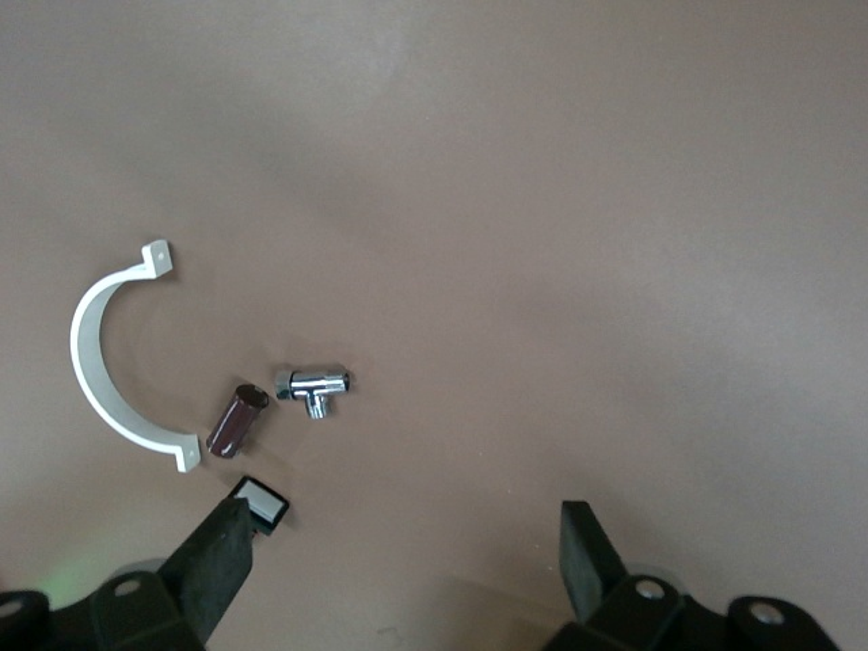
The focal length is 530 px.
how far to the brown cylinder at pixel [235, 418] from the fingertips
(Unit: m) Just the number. 0.314
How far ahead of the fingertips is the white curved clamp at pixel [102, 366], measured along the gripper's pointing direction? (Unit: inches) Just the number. 11.8
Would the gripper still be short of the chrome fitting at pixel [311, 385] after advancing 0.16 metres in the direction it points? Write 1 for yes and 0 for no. 1
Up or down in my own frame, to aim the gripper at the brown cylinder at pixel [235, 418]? down
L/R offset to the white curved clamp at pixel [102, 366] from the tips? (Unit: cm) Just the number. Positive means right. -28.9
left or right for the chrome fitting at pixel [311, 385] left
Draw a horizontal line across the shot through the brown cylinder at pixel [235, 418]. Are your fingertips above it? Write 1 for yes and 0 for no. 0
